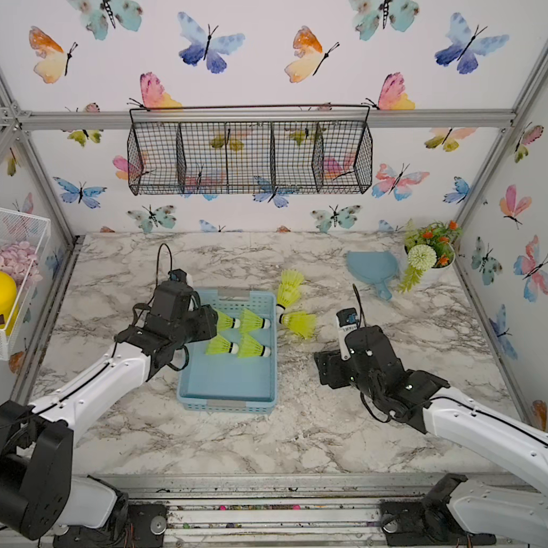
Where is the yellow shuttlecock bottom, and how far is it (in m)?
(249, 322), 1.005 m
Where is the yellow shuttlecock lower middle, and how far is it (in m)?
(248, 347), 0.958 m
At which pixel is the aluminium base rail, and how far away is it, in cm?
(303, 513), 76.8 cm
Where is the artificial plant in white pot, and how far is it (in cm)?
(429, 248), 98.9 cm
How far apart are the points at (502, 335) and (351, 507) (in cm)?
61.0
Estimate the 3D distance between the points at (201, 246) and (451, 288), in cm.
72.3
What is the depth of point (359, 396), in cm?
91.9
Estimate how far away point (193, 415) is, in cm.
89.0
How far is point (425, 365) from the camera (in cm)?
96.8
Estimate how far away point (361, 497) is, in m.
0.81
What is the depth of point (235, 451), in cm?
84.5
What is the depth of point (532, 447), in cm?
46.8
